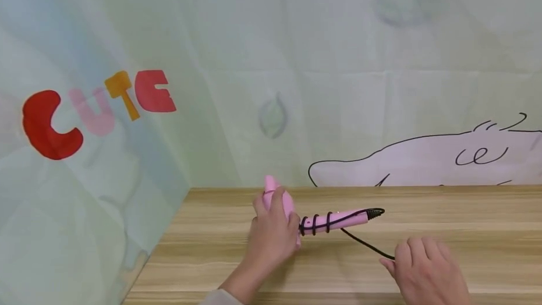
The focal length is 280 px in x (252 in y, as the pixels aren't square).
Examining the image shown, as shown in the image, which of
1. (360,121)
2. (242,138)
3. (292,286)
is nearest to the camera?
(292,286)

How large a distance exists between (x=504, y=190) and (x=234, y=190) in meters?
0.695

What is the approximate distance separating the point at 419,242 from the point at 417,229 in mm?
241

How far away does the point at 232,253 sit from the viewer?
0.600 metres

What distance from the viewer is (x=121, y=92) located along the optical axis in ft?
1.887

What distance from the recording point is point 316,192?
72.0 centimetres

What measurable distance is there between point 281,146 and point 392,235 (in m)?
0.333

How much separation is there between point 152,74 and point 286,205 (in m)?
0.385

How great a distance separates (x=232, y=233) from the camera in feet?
2.156

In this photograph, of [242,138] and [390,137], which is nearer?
[390,137]

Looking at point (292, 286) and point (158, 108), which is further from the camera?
point (158, 108)

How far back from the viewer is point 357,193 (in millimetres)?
705

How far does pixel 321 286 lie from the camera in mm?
512

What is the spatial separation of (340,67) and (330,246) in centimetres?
40.6

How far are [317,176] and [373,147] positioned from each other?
0.169m

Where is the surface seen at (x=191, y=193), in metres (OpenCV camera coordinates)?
(-0.200, 0.118, 0.777)

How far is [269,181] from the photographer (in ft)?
1.864

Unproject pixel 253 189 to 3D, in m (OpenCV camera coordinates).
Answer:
(-0.044, 0.112, 0.778)

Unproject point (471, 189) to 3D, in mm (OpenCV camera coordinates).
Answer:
(505, 103, 641)

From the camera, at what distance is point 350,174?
2.298 feet

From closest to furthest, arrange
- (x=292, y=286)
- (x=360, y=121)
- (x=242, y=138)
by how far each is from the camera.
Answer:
(x=292, y=286)
(x=360, y=121)
(x=242, y=138)

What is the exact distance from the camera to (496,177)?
2.053ft
